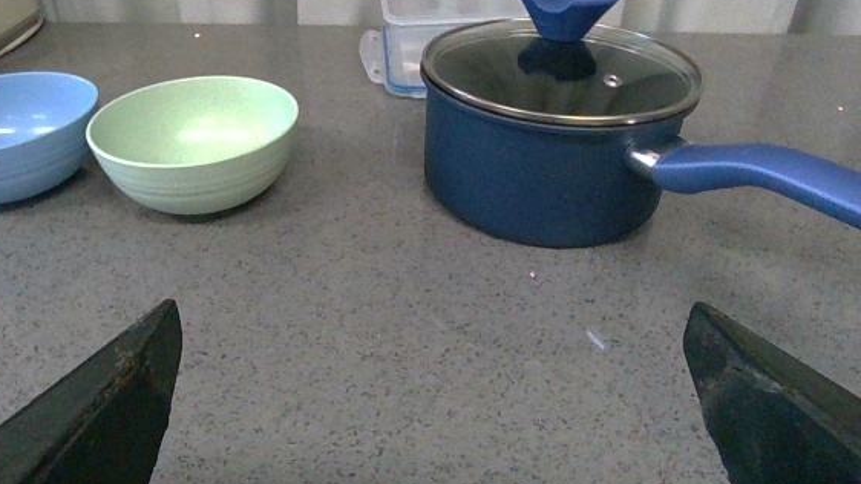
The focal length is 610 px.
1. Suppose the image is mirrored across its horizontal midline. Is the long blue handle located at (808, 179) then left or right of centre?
Right
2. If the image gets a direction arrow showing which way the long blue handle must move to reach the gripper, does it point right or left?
Left
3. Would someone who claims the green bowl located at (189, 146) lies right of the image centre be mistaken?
Yes
